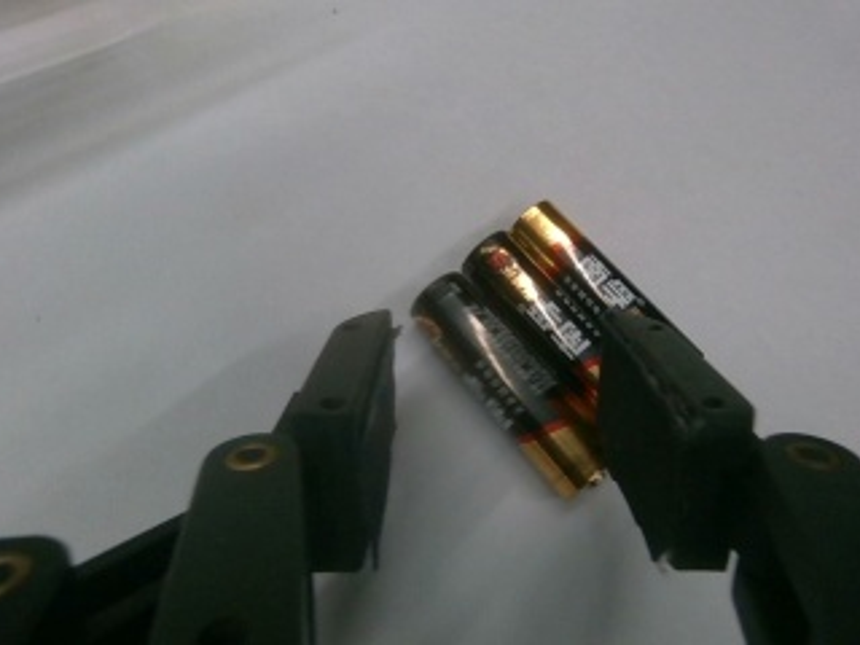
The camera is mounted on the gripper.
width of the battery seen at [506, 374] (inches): 0.6
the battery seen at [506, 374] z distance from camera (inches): 4.6
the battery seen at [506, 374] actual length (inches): 2.1
